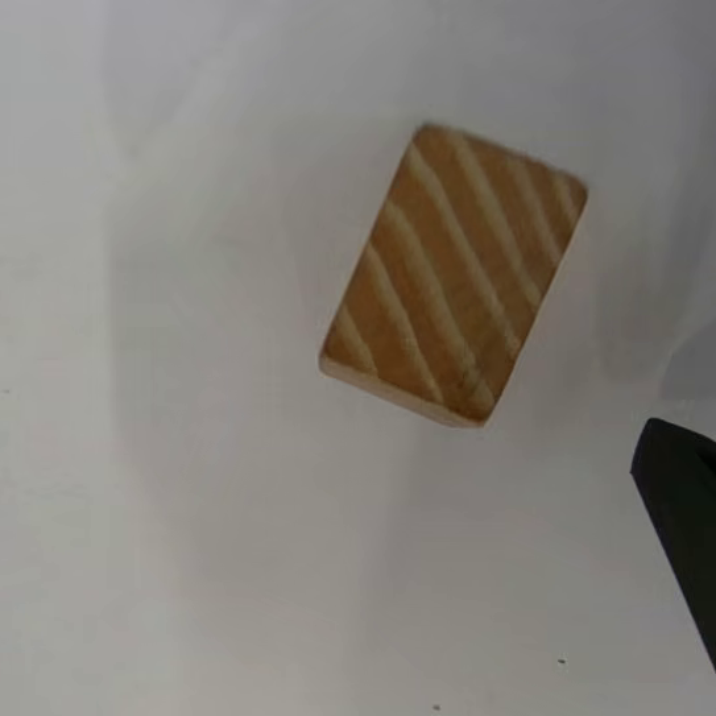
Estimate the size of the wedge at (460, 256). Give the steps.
Actual span ≈ 3.7 cm
Edges: (398, 404), (507, 149)
Apparent span = √((507 − 398)² + (404 − 149)²) = 277 px
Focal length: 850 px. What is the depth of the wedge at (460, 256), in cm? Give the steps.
Depth = focal length × actual span / apparent span = 850 × 3.7 / 277 = 11.4 cm
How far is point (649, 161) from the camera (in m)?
0.11
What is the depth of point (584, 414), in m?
0.14
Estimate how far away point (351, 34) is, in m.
0.11
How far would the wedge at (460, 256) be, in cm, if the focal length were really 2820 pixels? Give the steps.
Depth = focal length × actual span / apparent span = 2820 × 3.7 / 277 = 37.7 cm
